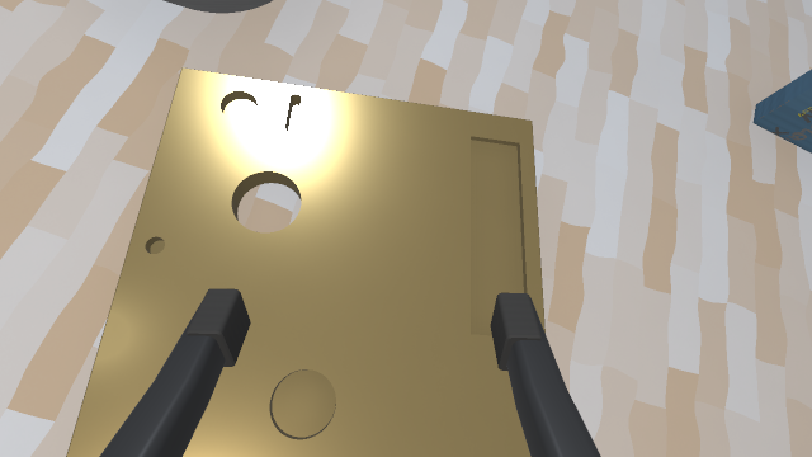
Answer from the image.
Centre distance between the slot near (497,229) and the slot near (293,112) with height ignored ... 4.1 in
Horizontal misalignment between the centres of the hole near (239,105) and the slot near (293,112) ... 0.9 in
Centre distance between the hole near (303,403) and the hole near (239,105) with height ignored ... 5.0 in
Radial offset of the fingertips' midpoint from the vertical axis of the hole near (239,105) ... 4.3 in
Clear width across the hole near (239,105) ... 0.6 in
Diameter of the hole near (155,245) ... 0.3 in
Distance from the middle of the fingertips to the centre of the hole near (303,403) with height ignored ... 1.3 in
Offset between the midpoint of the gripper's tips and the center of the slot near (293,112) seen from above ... 3.9 in
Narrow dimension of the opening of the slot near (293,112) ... 0.2 in
